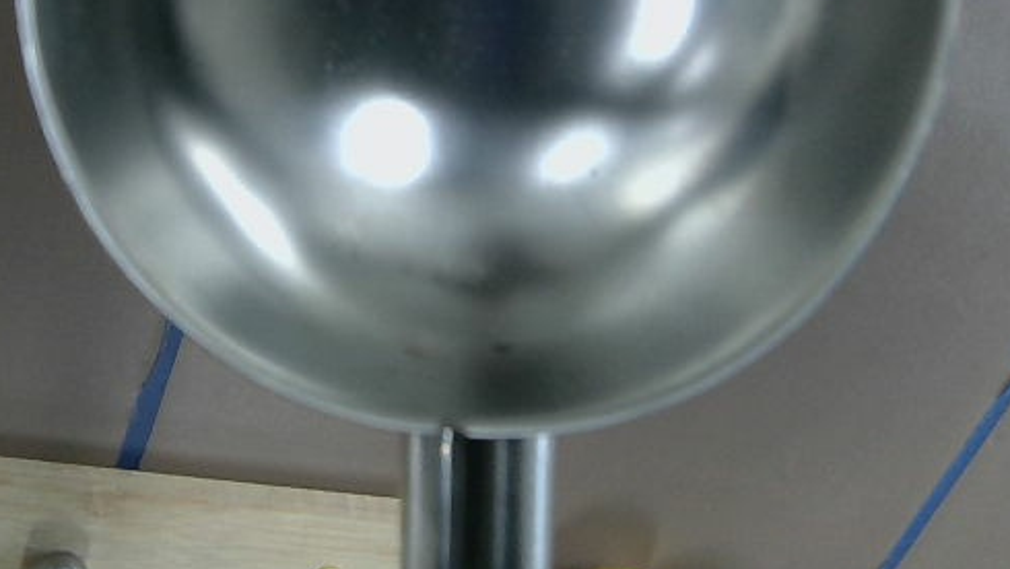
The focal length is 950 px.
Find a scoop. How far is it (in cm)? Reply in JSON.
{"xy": [485, 48], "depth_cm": 12.0}
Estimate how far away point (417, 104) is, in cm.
11.9
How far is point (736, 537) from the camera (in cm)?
48.0
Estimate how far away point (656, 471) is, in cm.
45.4
